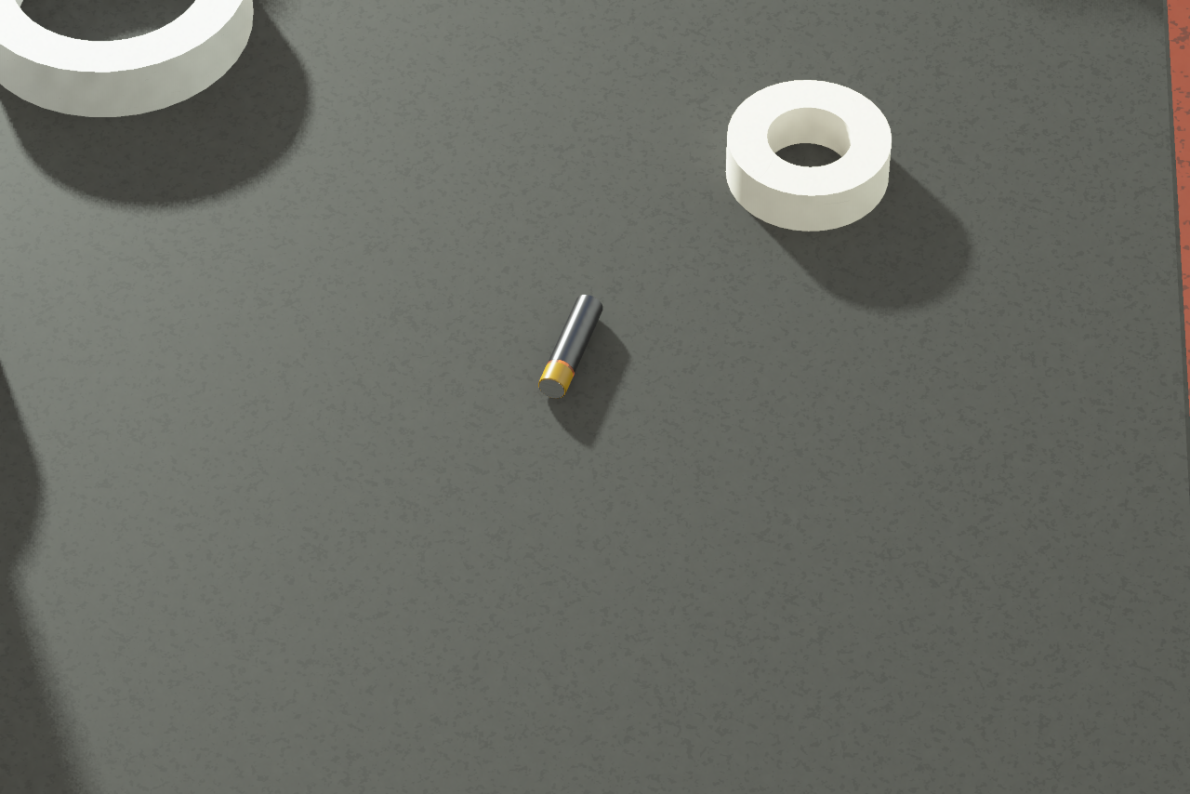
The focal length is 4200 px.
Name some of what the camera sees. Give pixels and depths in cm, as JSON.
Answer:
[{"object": "battery", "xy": [570, 346], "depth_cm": 152.2}]

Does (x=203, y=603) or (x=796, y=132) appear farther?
(x=796, y=132)

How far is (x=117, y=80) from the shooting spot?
1.600m

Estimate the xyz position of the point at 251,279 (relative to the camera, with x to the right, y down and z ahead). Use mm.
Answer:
(-127, -44, 1558)

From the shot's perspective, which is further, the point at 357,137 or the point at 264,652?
the point at 357,137

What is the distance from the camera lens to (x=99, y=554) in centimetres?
146.9

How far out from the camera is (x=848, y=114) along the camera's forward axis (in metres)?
1.590

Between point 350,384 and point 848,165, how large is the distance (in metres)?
0.207

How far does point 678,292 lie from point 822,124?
0.096 metres

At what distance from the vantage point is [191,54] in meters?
1.607

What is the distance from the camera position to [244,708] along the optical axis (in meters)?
1.424

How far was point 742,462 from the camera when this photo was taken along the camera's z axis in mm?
1499

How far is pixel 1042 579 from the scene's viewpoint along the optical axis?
4.801 ft

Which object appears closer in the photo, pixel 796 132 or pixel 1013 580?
pixel 1013 580

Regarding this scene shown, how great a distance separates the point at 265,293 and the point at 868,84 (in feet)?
0.833

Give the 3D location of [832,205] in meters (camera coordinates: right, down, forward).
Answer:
(0.089, -0.071, 1.567)

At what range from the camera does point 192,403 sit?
151.6cm

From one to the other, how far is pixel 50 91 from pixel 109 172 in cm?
4.2
